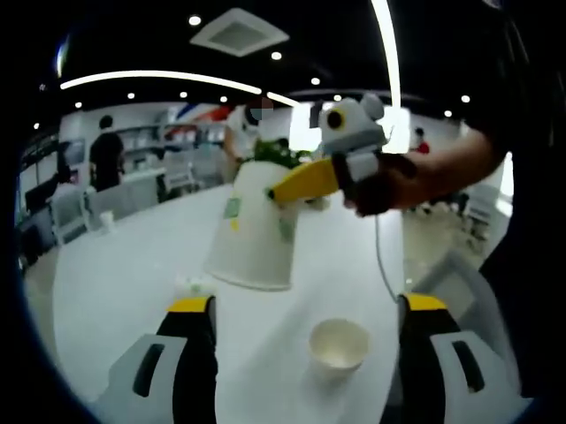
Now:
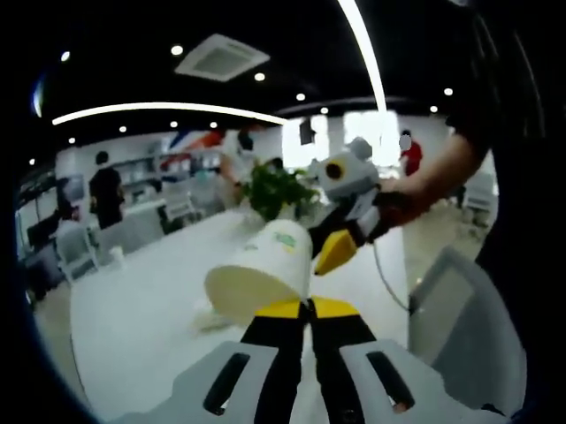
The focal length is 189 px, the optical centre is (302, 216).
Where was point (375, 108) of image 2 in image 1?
[389, 102]
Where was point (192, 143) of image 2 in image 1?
[200, 115]
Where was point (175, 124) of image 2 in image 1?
[185, 94]
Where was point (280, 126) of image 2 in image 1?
[291, 108]
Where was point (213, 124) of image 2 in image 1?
[223, 99]
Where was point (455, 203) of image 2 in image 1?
[455, 210]
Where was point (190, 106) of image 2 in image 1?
[202, 78]
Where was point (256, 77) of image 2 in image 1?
[273, 55]
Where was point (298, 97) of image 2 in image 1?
[313, 81]
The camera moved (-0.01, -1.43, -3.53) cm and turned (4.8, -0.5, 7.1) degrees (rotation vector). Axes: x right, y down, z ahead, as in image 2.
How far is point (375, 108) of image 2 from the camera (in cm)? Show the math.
In image 1: (389, 102)
Lens distortion: too large to triangulate
Estimated depth ≈ 437.0 cm
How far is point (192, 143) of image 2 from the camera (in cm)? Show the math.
In image 1: (200, 115)
Lens distortion: too large to triangulate
Estimated depth ≈ 440.6 cm
